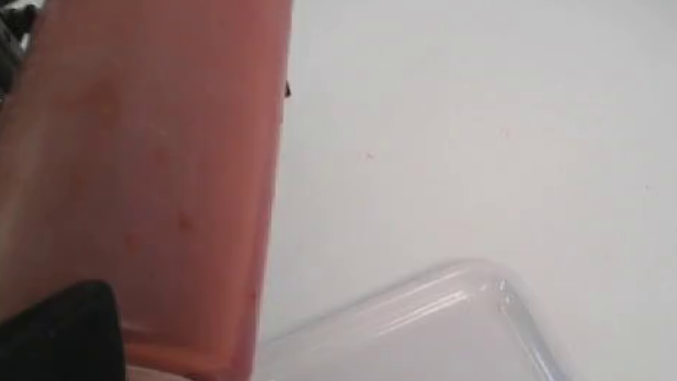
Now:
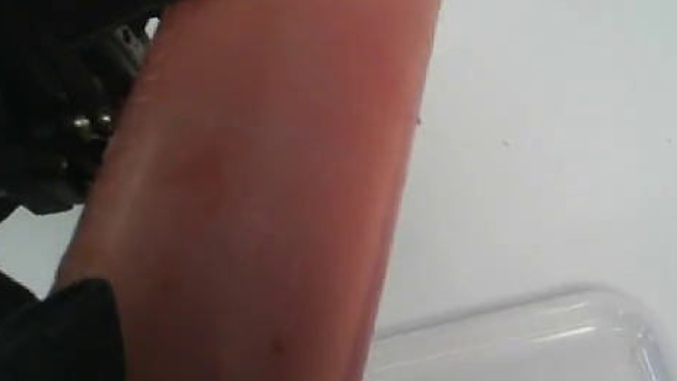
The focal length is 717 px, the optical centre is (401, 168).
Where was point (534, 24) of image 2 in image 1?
[381, 48]
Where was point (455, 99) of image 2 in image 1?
[318, 120]
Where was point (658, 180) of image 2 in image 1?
[502, 164]
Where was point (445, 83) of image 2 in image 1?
[307, 108]
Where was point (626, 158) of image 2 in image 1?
[474, 150]
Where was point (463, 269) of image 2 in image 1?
[343, 265]
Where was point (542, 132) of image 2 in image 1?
[399, 138]
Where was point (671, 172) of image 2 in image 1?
[512, 157]
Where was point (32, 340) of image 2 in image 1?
on the gripper
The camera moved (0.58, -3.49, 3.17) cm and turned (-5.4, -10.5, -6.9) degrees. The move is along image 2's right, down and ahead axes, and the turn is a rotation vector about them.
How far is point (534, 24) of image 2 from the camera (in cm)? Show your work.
Match in image 1: (381, 48)
Lens distortion: small
With the camera's turn undone = (381, 48) rotated by (5.4, 10.5, 6.9) degrees = (533, -19)
Parallax in y = -19 − 24 = -43 px
Pixels from centre = -19 − 168 = -187 px
Depth = (focal length × move down − pixels from centre × move ahead) ÷ parallax = (717 × (-3.49) − (-187) × 3.17) ÷ (-43) = (-2502.33 − (-592.79)) ÷ (-43) = -1909.54 ÷ (-43) = 44.4 cm
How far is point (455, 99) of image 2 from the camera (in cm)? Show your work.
Match in image 1: (318, 120)
Lens distortion: small
With the camera's turn undone = (318, 120) rotated by (5.4, 10.5, 6.9) degrees = (460, 50)
Parallax in y = 50 − 99 = -49 px
Pixels from centre = 50 − 168 = -118 px
Depth = (focal length × move down − pixels from centre × move ahead) ÷ parallax = (717 × (-3.49) − (-118) × 3.17) ÷ (-49) = (-2502.33 − (-374.06)) ÷ (-49) = -2128.27 ÷ (-49) = 43.4 cm
